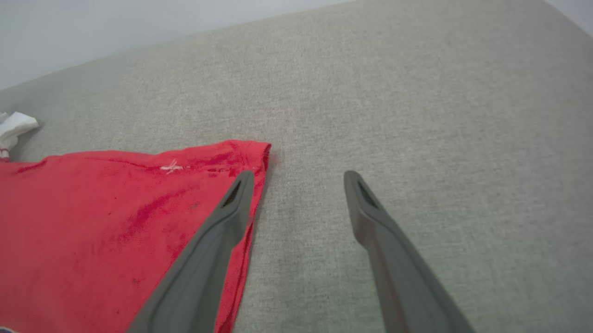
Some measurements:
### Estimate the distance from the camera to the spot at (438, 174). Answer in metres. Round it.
approx. 0.15 m

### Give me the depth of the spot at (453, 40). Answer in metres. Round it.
approx. 0.21 m

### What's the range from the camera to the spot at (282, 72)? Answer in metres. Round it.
approx. 0.22 m

